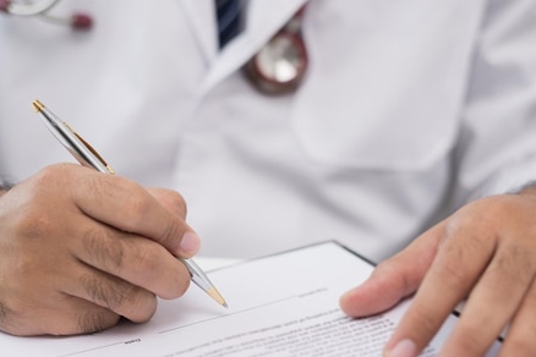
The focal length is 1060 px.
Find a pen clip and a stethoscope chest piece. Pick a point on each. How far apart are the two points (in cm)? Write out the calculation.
Pen clip: at (91, 149), depth ~ 44.4 cm
Stethoscope chest piece: at (280, 60), depth ~ 60.7 cm
Gap across the image ~ 10.5 cm
Depth gap = 60.7 - 44.4 = 16.3 cm
Total distance = sqrt(gap across the image**2 + depth gap**2) = sqrt(10.5**2 + 16.3**2) = 19.4 cm
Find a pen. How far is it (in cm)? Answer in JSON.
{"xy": [103, 166], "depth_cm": 44.2}
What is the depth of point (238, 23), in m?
0.64
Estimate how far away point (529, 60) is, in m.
0.65
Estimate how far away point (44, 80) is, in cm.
62.9
